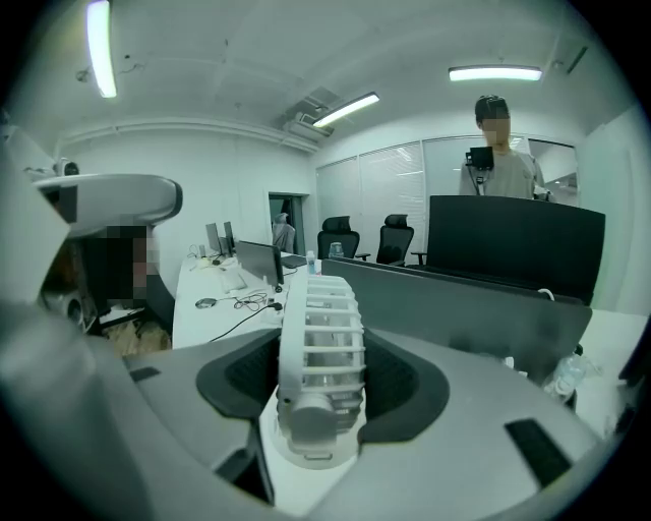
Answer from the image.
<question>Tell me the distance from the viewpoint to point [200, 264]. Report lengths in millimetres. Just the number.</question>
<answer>1393</answer>
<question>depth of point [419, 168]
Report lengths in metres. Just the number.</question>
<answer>1.928</answer>
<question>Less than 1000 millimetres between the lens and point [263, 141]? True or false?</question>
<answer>False.</answer>
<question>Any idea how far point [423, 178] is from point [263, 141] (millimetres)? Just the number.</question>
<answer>3017</answer>
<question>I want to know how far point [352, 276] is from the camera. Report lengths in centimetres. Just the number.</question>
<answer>46.3</answer>
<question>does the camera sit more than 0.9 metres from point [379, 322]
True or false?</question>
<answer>False.</answer>
